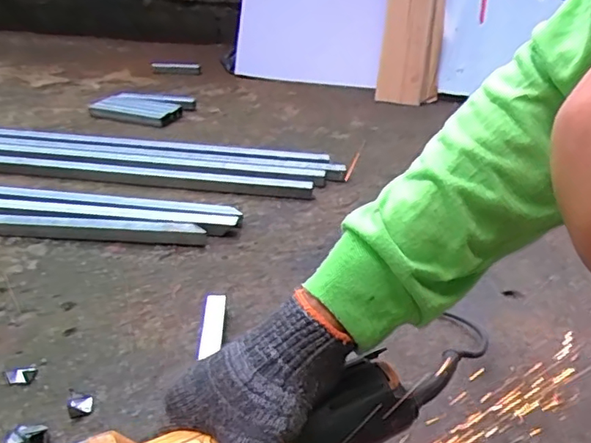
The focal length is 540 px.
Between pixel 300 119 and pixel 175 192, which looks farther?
pixel 300 119

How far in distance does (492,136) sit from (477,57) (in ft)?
3.415

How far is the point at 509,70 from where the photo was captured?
33.5 centimetres

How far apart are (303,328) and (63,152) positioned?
0.699 metres

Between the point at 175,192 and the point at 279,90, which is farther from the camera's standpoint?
the point at 279,90

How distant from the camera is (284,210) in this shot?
30.41 inches

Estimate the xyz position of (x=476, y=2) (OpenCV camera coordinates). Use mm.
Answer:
(411, -496, 1233)

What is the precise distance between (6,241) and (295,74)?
4.744 ft

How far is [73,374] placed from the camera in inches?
19.53

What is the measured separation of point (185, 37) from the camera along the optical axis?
65.81 inches

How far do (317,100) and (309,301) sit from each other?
3.180ft

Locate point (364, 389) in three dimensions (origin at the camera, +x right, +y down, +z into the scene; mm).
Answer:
(43, 106, 344)

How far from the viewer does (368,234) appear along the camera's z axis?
0.313 meters

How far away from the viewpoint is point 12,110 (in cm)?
105.6

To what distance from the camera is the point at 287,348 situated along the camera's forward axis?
11.87 inches

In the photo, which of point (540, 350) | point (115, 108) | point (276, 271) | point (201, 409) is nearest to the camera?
point (201, 409)

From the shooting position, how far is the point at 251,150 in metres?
0.918

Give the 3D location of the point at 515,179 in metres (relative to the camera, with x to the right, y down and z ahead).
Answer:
(0.128, -0.025, 0.317)

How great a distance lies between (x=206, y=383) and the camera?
1.025ft

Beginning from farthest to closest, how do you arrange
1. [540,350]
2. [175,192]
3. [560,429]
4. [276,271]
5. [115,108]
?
[115,108], [175,192], [276,271], [540,350], [560,429]

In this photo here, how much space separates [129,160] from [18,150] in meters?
0.179

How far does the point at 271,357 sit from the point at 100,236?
0.447m

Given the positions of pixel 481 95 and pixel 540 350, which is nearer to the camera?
pixel 481 95
